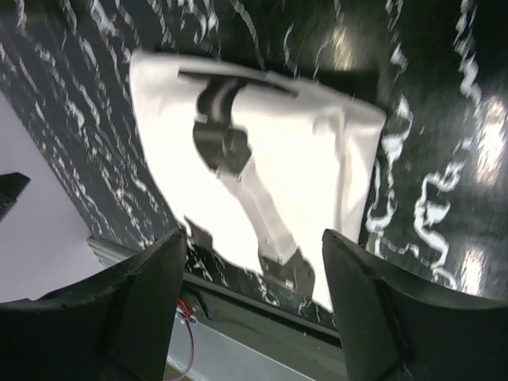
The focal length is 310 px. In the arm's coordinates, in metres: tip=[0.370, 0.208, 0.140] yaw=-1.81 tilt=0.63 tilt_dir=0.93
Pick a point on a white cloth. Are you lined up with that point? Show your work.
White cloth: pixel (313, 140)
Going straight down, the gripper lands at: (331, 153)
Gap right in the image ≈ -0.012 m
Gap up in the image ≈ 0.007 m
Image right, in the arm's axes = (cos(yaw), sin(yaw)) = (cos(-1.81), sin(-1.81)) = (-0.237, -0.972)
Image up, in the arm's axes = (-sin(yaw), cos(yaw)) = (0.972, -0.237)
Move = gap right · image right + gap up · image up = -0.012 · (-0.237, -0.972) + 0.007 · (0.972, -0.237) = (0.010, 0.010) m
Target = tip + move = (0.370, 0.208) + (0.010, 0.010) = (0.380, 0.218) m
Length of the move = √(0.010² + 0.010²) = 0.014 m
Lined up (within 0.02 m)? 0.014 < 0.02, so yes
